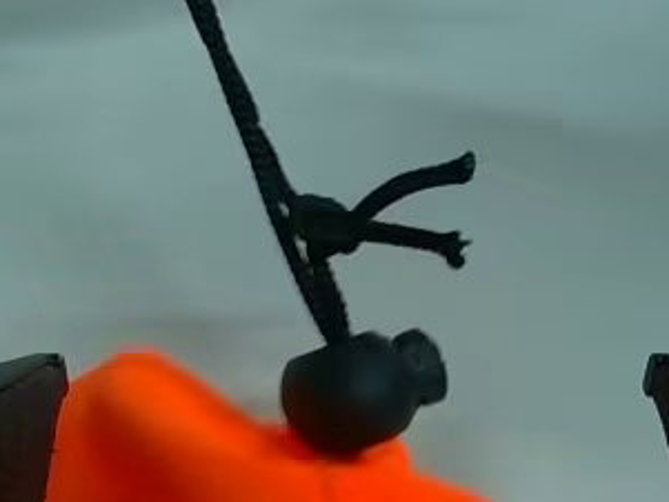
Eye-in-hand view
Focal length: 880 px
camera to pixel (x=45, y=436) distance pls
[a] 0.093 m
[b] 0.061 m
a
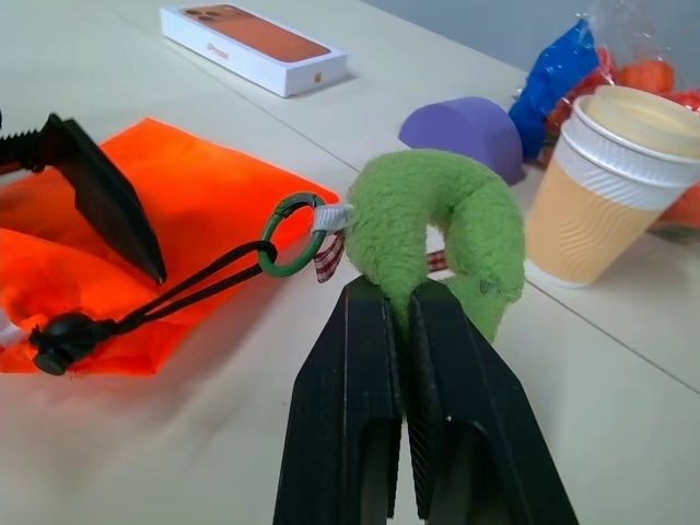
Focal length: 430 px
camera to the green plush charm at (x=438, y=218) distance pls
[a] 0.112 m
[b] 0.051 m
a
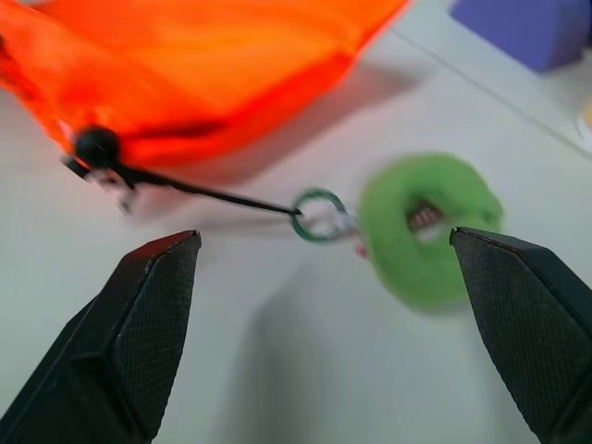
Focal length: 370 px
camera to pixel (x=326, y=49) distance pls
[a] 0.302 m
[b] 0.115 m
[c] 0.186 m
c
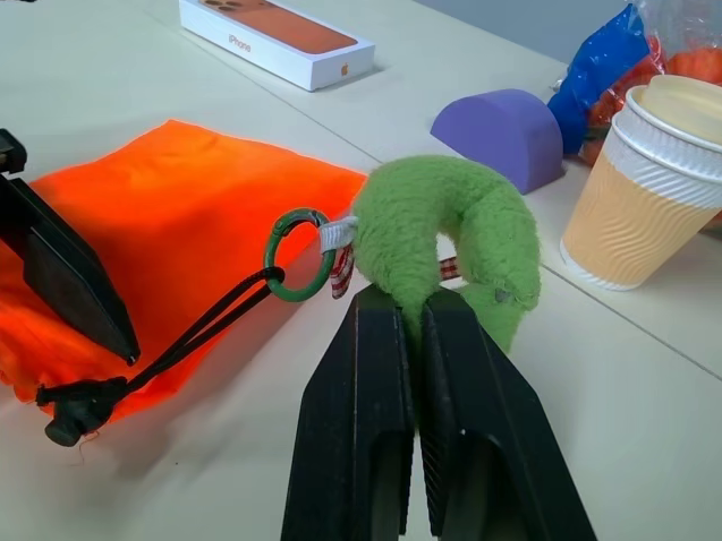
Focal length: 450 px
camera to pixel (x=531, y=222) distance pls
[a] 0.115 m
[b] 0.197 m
a
